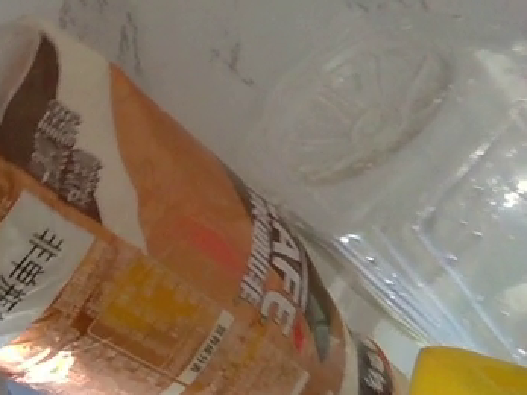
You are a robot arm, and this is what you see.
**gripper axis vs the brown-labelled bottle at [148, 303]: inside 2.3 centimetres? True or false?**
true

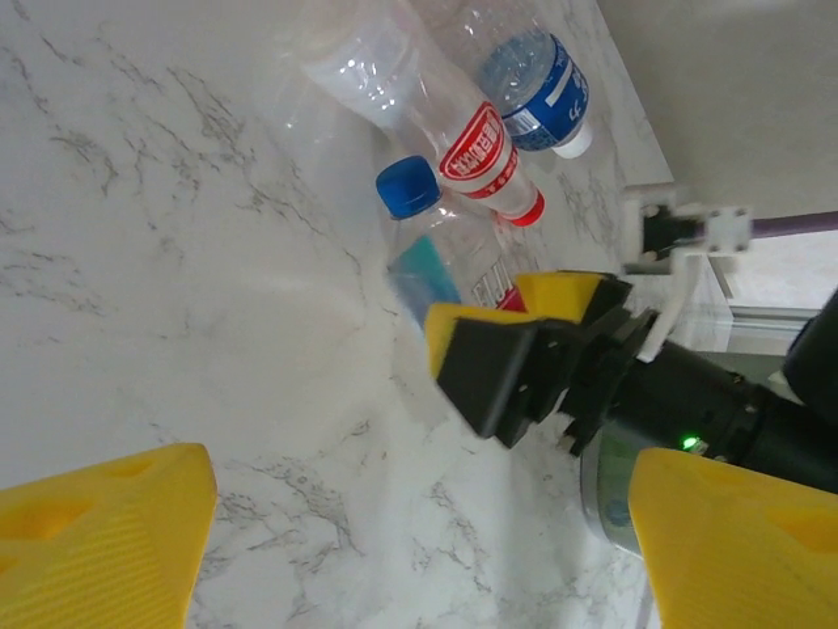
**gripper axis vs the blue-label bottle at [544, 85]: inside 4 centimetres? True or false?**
false

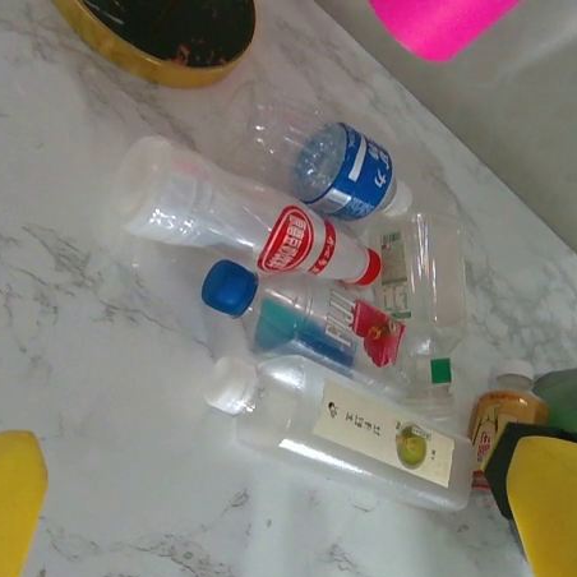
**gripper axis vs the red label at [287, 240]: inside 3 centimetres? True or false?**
false

